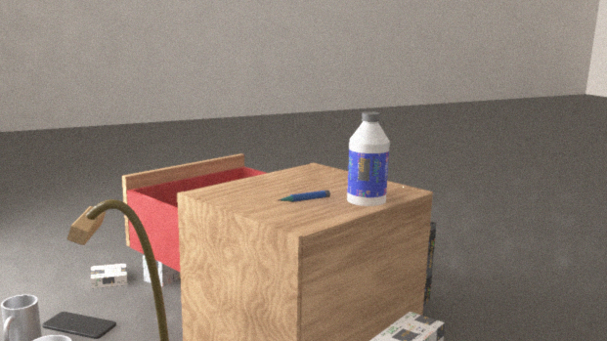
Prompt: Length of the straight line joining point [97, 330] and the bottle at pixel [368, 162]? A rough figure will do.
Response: 0.7 m.

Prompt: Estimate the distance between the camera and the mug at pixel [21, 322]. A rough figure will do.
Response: 1.2 m.

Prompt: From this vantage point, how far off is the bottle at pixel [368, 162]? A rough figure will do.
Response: 1.1 m.

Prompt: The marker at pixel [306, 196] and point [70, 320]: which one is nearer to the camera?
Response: The marker at pixel [306, 196].

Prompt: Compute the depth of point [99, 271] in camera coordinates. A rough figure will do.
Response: 1.6 m.

